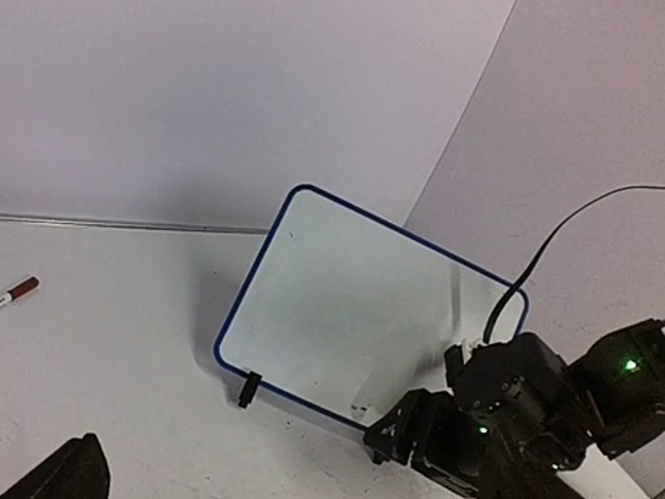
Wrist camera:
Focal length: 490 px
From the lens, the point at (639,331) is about 12.6 inches away.
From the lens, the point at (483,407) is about 11.8 inches away.
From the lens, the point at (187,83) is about 24.5 inches away.
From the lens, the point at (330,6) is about 26.0 inches away.
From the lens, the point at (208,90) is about 25.4 inches away.
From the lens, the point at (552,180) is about 31.7 inches away.
